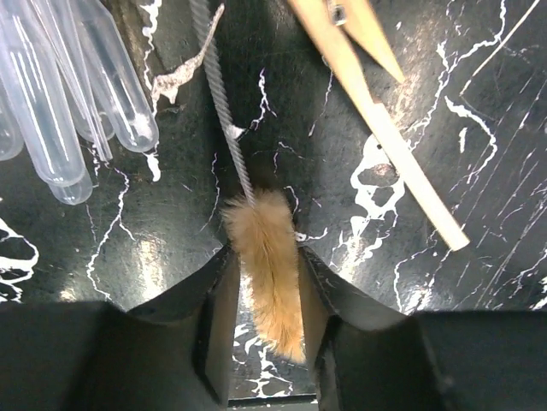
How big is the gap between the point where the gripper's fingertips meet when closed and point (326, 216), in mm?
30

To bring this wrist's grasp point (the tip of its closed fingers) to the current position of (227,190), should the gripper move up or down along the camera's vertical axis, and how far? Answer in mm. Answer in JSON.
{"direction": "up", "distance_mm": 26}

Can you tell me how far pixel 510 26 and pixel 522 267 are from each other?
135mm

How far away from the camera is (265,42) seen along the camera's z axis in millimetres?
104

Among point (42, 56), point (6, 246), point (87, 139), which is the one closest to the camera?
point (42, 56)

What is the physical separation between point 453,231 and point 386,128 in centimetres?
7.1

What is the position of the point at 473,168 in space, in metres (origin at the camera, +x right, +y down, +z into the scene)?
(0.085, -0.017, 0.141)

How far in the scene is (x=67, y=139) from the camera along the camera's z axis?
0.091m

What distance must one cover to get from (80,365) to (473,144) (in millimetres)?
149

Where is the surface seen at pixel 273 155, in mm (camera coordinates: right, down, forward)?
(-1, -20, 127)

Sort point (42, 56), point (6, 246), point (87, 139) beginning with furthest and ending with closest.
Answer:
1. point (6, 246)
2. point (87, 139)
3. point (42, 56)

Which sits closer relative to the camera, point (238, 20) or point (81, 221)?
point (238, 20)

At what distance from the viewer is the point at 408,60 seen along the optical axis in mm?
112

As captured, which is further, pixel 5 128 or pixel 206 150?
pixel 206 150

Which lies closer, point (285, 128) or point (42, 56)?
point (42, 56)

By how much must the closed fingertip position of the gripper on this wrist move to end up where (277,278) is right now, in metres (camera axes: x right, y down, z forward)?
(0.003, 0.013, 0.004)

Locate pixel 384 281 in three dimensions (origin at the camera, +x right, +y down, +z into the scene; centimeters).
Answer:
(5.8, 3.9, 17.7)

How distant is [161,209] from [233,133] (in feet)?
0.144

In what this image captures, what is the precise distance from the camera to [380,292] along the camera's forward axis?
0.182 m

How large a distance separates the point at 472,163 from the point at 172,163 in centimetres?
12.3

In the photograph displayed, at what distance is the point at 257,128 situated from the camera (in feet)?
0.393

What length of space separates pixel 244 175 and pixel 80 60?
0.065 m

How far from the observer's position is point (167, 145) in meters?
0.119

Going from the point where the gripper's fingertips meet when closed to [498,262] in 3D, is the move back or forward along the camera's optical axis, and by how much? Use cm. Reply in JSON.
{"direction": "forward", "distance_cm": 3.1}

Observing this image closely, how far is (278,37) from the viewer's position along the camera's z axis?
0.339ft

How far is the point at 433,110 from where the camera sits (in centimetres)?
12.4

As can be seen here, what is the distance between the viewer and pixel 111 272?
15.1 cm
